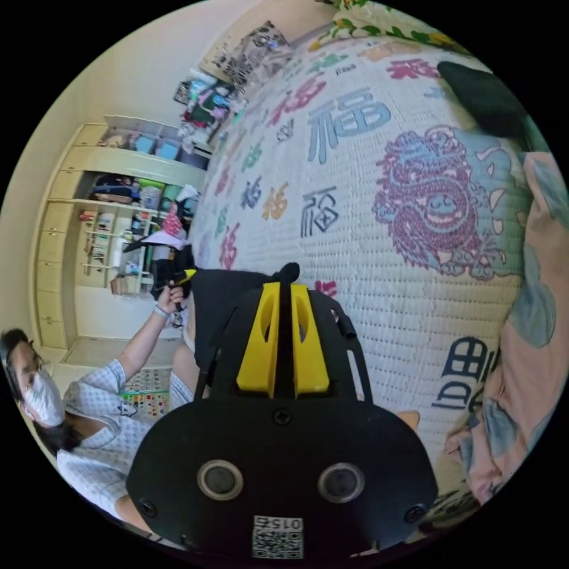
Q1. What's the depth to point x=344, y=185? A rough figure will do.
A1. About 16 centimetres.

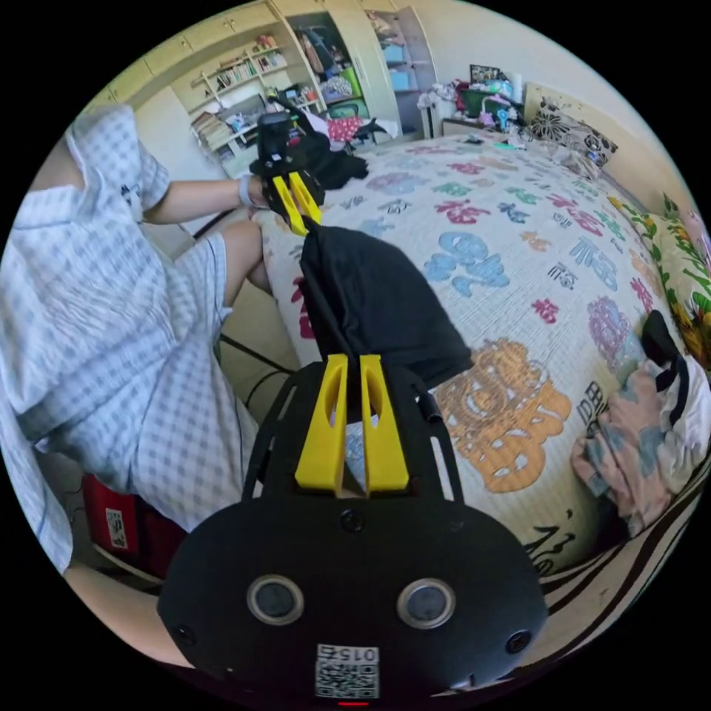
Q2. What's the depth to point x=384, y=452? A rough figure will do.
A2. About 7 centimetres.

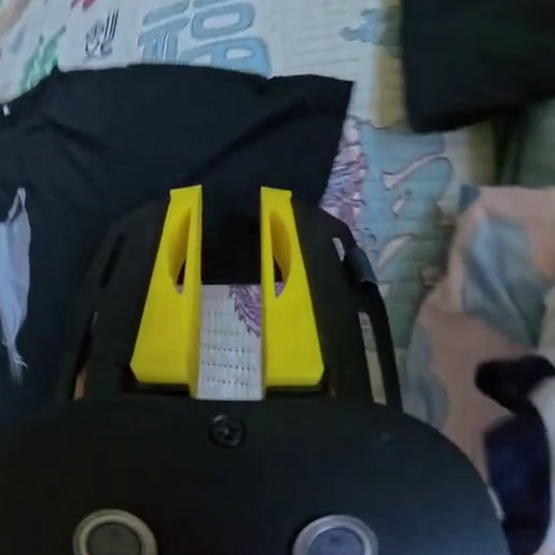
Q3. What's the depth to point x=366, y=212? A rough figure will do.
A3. About 19 centimetres.

